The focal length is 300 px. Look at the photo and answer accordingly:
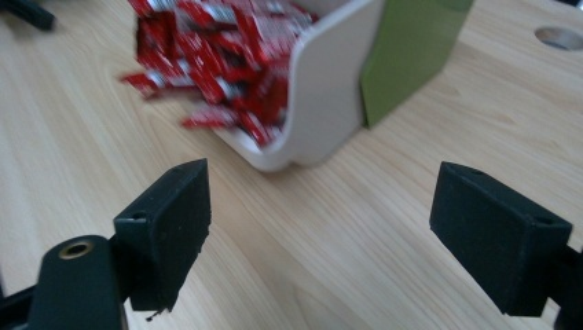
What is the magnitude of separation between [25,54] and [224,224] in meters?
0.307

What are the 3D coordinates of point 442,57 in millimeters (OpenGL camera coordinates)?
(134, 96, -264)

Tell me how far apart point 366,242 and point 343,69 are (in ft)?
0.341

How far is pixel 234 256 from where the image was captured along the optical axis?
0.592ft

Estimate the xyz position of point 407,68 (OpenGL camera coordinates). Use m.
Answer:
(0.086, 0.071, -0.219)

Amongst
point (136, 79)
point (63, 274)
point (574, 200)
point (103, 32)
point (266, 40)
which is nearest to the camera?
point (63, 274)

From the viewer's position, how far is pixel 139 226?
63mm

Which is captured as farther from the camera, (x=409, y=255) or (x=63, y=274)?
(x=409, y=255)

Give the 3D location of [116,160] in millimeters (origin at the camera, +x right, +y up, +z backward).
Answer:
(-132, 3, -224)

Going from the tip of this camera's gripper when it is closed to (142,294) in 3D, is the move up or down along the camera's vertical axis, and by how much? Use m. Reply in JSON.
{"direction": "down", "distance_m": 0.023}

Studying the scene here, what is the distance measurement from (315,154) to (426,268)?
9.7cm

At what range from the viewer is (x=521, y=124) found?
0.243m

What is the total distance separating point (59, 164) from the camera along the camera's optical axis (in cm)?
22.3

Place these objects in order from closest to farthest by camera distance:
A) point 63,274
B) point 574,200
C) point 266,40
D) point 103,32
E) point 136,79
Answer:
point 63,274 → point 266,40 → point 136,79 → point 574,200 → point 103,32

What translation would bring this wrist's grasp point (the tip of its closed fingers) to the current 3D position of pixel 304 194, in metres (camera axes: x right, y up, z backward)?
(0.000, -0.014, -0.093)

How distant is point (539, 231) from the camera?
63mm

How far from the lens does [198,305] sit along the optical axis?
16.5cm

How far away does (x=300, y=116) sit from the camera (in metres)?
0.153

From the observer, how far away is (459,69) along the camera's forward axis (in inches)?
11.37

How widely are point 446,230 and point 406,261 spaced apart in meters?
0.097

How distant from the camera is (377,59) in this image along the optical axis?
0.581 ft

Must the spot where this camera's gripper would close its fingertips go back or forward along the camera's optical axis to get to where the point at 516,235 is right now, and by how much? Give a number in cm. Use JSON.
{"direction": "back", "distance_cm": 4.6}

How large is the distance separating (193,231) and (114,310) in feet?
0.119

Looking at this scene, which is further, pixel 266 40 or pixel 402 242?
pixel 402 242

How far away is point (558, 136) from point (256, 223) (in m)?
0.245

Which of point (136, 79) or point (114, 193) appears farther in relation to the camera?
point (114, 193)

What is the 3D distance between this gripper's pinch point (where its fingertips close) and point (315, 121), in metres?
0.065
